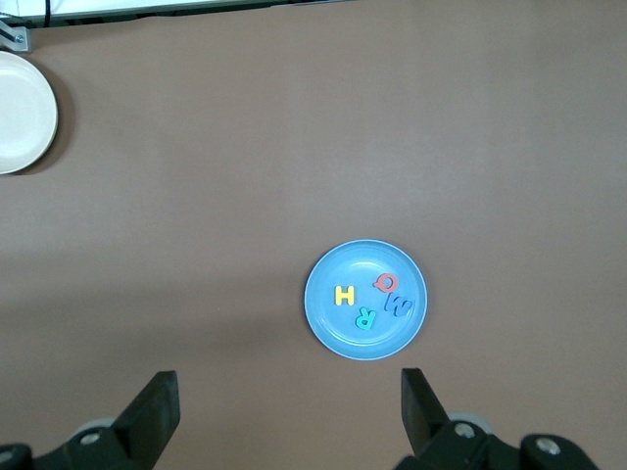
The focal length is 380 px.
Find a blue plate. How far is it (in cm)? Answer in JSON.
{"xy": [343, 338], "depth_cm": 62.8}
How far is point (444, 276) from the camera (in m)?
0.630
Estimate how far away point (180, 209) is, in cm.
63.4
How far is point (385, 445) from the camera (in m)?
0.642
